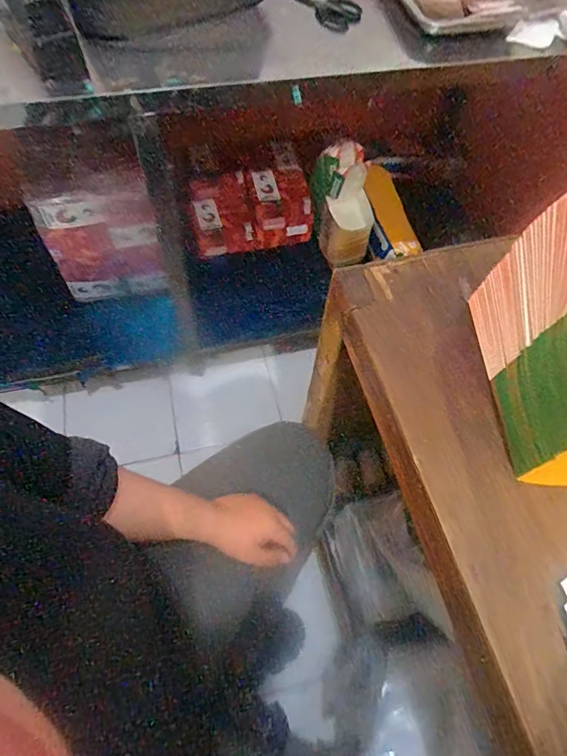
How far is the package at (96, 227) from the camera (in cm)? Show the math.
Opposite edges: (86, 173), (111, 298)
True span ≈ 32.2 cm
Apparent span = √((111 - 86)² + (298 - 173)²) = 127 px
Focal length ≈ 460 px
Distance = focal length × true span / apparent span = 460 × 32.2 / 127 = 116.6 cm
